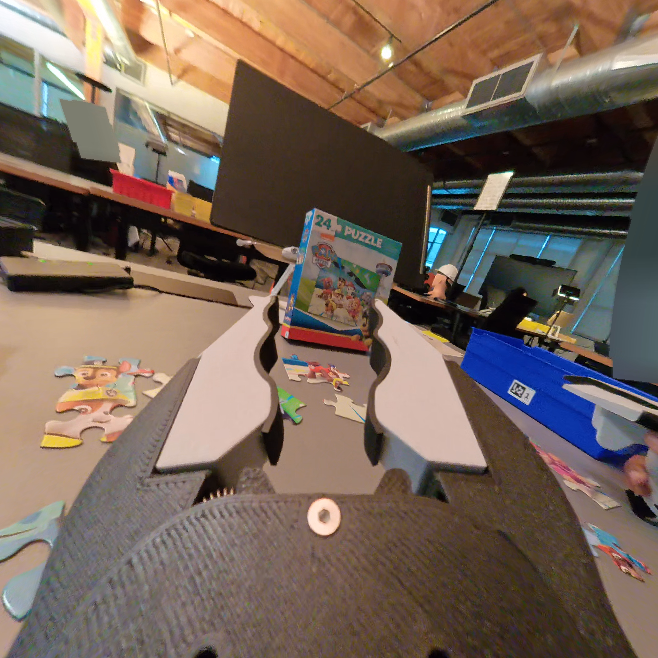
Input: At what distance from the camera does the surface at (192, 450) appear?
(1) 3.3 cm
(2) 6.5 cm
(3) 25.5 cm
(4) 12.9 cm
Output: 2
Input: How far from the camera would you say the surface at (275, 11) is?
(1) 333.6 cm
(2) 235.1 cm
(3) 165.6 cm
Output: 1
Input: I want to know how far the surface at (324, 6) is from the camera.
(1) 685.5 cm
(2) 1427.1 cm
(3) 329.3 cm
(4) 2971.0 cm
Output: 3
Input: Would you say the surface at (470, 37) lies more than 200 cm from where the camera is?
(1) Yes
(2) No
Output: 1
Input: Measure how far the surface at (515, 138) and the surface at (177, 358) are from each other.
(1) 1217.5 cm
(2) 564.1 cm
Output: 2
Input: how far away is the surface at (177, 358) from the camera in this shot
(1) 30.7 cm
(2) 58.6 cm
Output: 1
